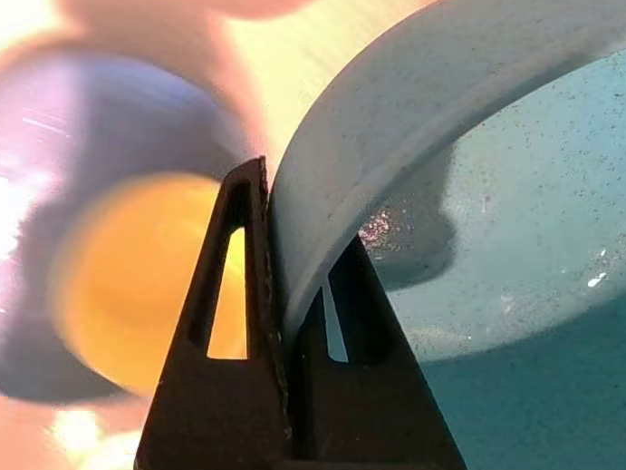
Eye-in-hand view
Input: From the viewpoint of this shot, is pixel (x=610, y=357) under 37 cm away?
Output: yes
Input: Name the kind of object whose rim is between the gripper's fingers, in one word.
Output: Bowl
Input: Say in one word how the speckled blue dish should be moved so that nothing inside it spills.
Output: Slowly
Input: Estimate the camera's range to the teal bowl at (x=555, y=237). Answer in a sentence.
Output: The distance between the camera and the teal bowl at (x=555, y=237) comes out to 15.9 cm.
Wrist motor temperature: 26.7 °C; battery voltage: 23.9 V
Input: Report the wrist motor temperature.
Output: The wrist motor temperature is 26.7 °C.
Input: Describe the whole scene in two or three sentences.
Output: A close-up view shows two dark gripper fingers around the rim of a light blue bowl with small dark specks on its inside. To the left, out of focus, is a rounded purplish-blue object with a bright yellow-orange area in it. The background is pale and pinkish, with bright patches of light.
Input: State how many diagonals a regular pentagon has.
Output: A regular pentagon has five diagonals.
Input: dist the teal bowl at (x=555, y=237) to pixel (x=122, y=213)? Answer in a sentence.
Output: Taking depth into account, the teal bowl at (x=555, y=237) and pixel (x=122, y=213) are 22.9 cm apart.
